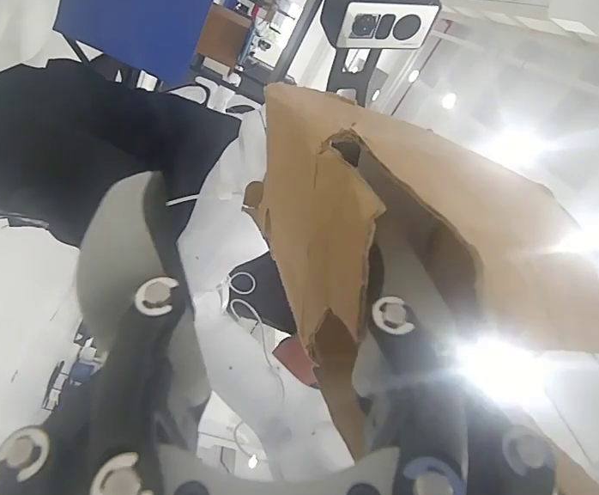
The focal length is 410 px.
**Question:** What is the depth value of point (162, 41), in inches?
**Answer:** 21.2 inches

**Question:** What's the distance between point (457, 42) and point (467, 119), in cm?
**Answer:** 145.6 centimeters

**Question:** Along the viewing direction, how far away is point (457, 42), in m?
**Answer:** 6.836 meters

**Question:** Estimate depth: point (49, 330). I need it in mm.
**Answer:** 4627 millimeters

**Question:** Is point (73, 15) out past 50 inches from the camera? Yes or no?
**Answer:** no

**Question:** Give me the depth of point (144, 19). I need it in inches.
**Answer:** 20.3 inches

